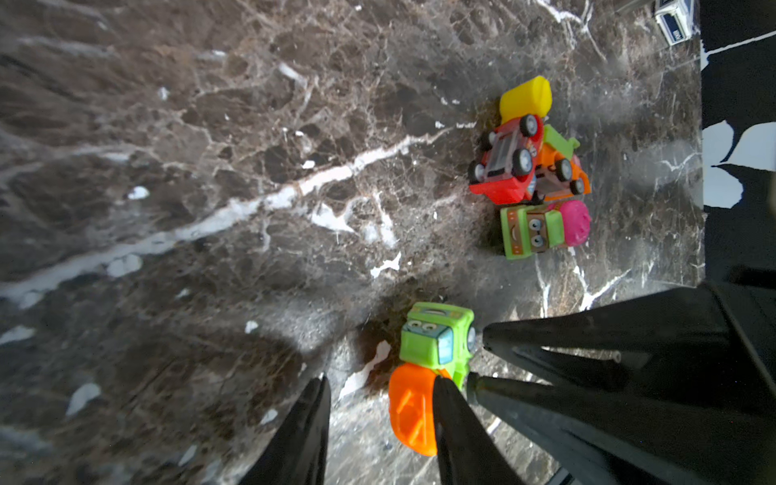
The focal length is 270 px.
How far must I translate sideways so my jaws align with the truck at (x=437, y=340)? 2.2 cm to the right, more or less.
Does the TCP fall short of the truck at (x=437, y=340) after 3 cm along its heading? nope
